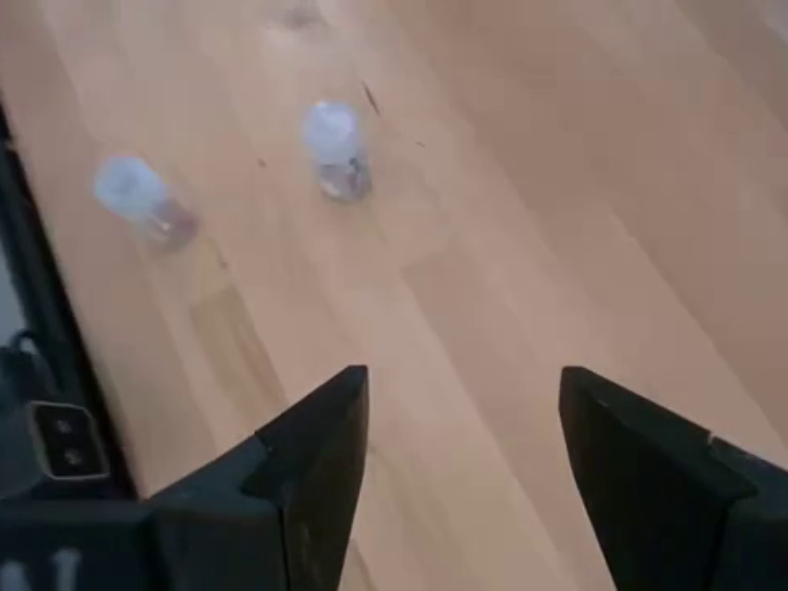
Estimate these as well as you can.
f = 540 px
1. What's the distance from the claw tips to the white cap at column 132, row 189?
[1] 16 in
[2] 6 in
[3] 10 in
[3] 10 in
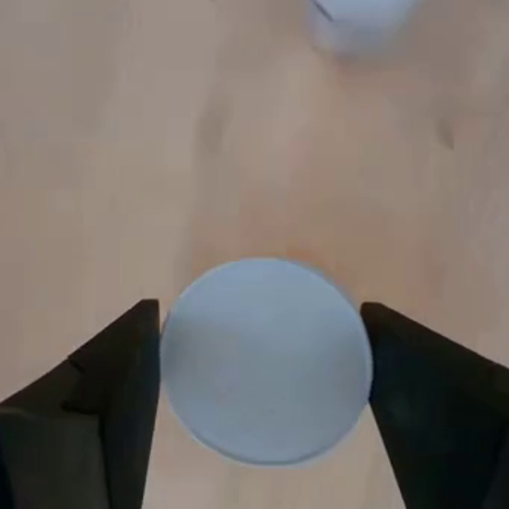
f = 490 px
2. What's the distance from the claw tips to the white bottle?
[1] 2 in
[2] 1 in
[3] 6 in
[4] 3 in
[4] 3 in
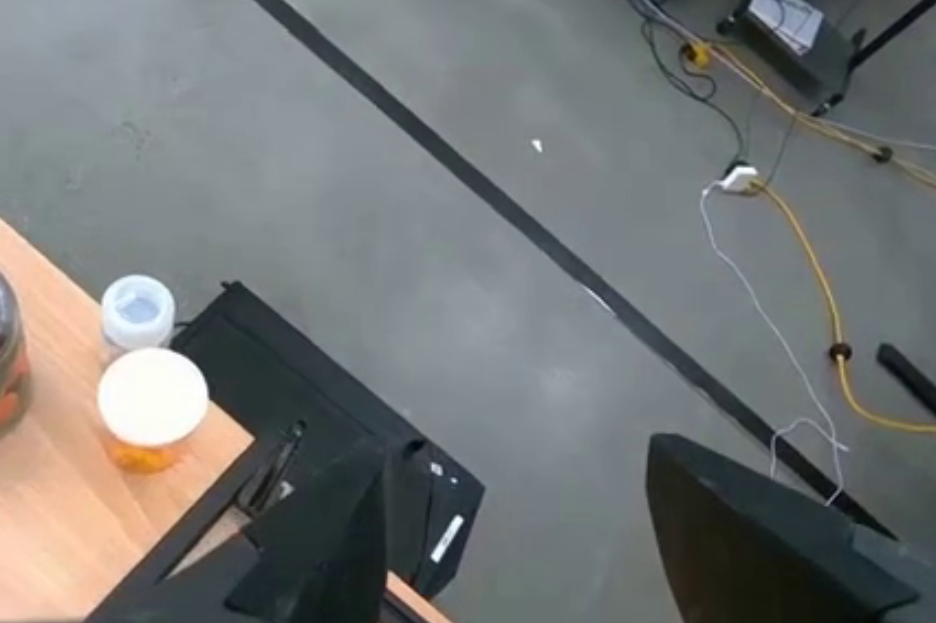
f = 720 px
3. What's the distance from the claw tips to the white cap at column 153, row 392?
[1] 10 in
[2] 18 in
[1] 10 in
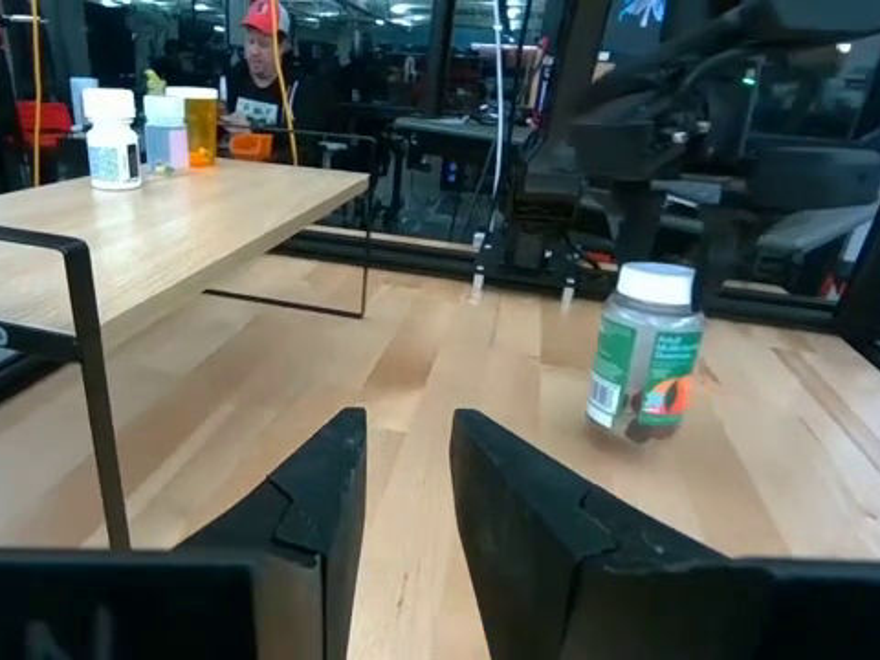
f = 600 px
4. What's the distance from the claw tips to the white cap at column 655, row 283?
[1] 28 in
[2] 118 in
[3] 14 in
[4] 57 in
[3] 14 in
